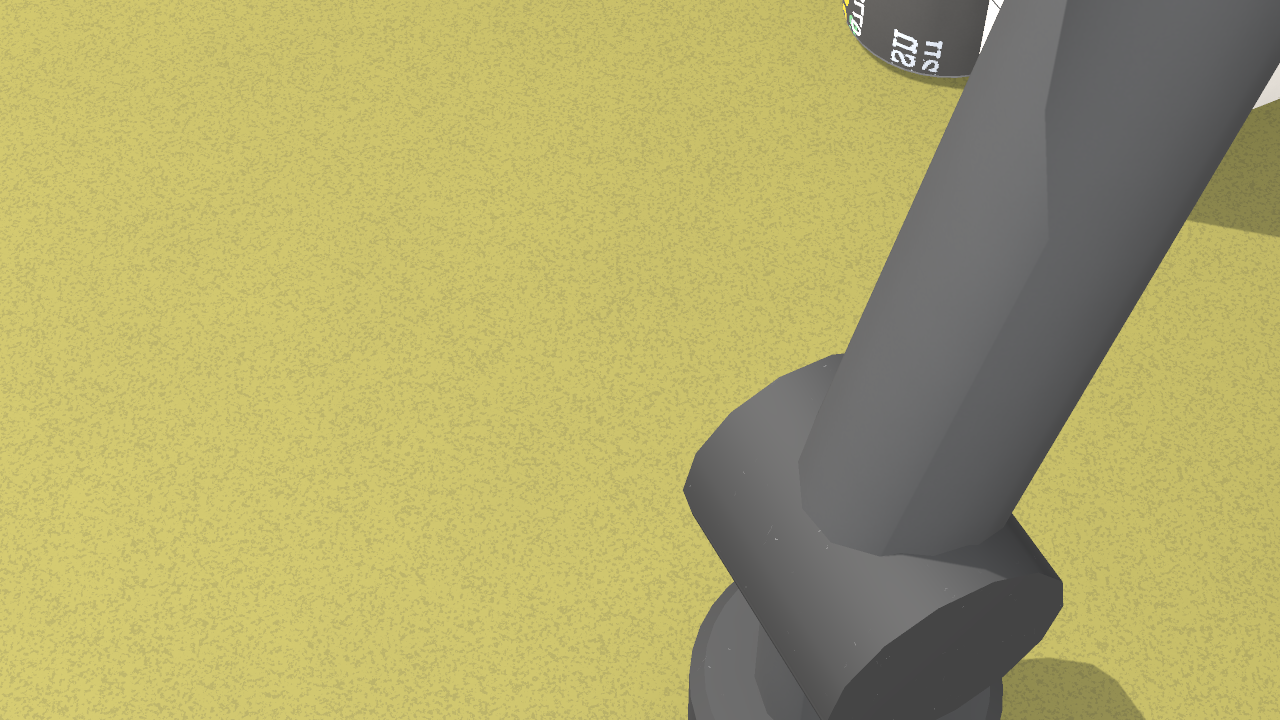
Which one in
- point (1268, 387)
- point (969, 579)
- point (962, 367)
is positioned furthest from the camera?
point (1268, 387)

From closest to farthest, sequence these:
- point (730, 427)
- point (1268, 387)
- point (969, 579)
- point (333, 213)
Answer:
1. point (969, 579)
2. point (730, 427)
3. point (1268, 387)
4. point (333, 213)

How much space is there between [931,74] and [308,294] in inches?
9.33

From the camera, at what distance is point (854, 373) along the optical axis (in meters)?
0.423

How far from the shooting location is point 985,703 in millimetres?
524

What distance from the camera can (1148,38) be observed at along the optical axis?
0.333 m

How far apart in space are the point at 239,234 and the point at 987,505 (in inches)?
13.00

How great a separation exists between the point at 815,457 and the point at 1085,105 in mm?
125

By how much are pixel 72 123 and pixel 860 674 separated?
0.396 metres

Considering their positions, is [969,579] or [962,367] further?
[969,579]

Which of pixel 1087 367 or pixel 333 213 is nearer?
pixel 1087 367

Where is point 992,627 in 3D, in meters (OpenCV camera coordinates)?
(0.082, 0.062, 0.453)

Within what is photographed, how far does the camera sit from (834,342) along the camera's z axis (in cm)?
63.9

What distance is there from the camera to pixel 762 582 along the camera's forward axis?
1.507 ft

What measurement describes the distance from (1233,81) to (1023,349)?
0.072 m

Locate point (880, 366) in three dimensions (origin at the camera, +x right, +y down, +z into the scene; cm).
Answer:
(5.1, 0.1, 41.2)

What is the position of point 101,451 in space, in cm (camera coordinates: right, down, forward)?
(-17.0, 2.9, 61.5)

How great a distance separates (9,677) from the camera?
569mm

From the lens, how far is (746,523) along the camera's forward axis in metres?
0.461

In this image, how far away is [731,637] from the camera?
536 mm

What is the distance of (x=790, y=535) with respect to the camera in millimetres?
451

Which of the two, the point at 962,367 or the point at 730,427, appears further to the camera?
the point at 730,427

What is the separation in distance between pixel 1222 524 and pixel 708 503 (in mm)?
204
